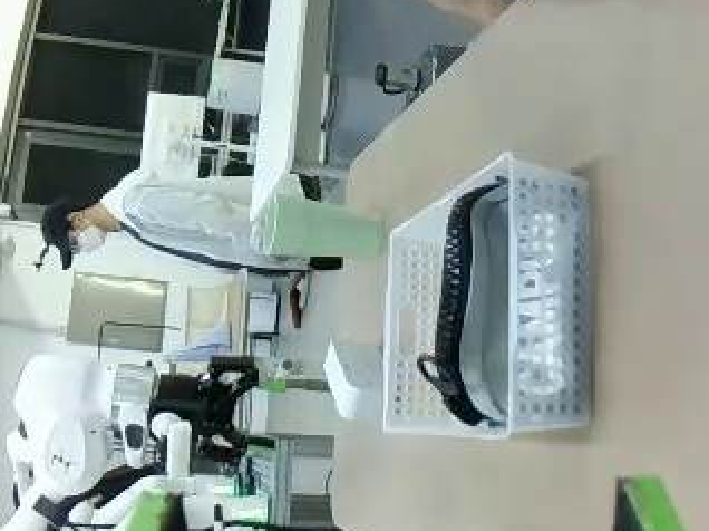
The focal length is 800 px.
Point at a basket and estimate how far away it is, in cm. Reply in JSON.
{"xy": [551, 317], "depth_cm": 58.4}
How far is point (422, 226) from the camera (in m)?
0.805
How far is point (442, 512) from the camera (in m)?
0.823
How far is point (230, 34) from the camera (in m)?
5.099
